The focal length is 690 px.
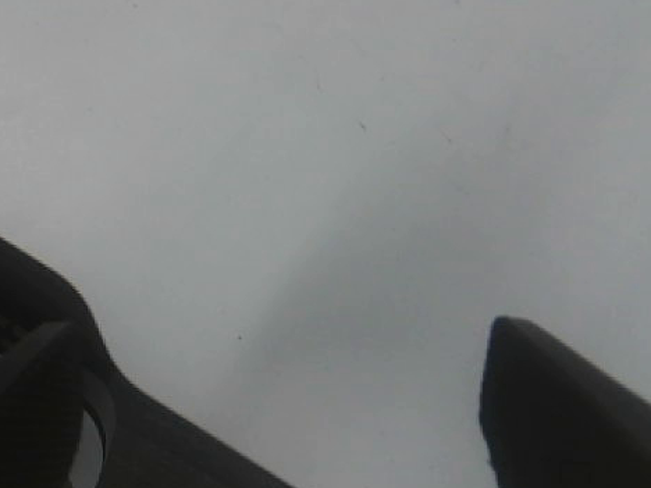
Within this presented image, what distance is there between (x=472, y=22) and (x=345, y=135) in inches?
3.44

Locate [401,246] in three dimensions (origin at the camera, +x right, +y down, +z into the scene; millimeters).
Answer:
(38, 1, 349)

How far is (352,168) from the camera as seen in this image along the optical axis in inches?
13.53

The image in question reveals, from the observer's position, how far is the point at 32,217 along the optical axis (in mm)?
319

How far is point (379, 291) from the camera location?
0.35 metres

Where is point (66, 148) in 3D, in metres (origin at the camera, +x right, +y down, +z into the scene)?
(-0.122, -0.045, 0.320)

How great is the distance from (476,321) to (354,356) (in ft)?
0.21

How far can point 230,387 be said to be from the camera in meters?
0.34

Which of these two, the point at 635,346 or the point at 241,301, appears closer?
the point at 241,301

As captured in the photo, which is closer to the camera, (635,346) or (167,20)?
(167,20)

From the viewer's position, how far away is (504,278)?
35.9 centimetres

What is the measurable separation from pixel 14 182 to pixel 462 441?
250 mm

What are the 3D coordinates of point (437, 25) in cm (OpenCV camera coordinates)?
(5.7, -11.0, 34.8)

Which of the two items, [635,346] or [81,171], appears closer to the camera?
[81,171]

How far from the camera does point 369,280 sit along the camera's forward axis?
1.139ft

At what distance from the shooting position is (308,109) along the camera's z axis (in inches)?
13.34

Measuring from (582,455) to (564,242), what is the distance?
0.939 feet

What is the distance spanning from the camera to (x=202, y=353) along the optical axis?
0.34 metres

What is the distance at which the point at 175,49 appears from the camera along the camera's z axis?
32.7 centimetres

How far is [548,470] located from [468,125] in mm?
269

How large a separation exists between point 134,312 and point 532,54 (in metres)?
0.24
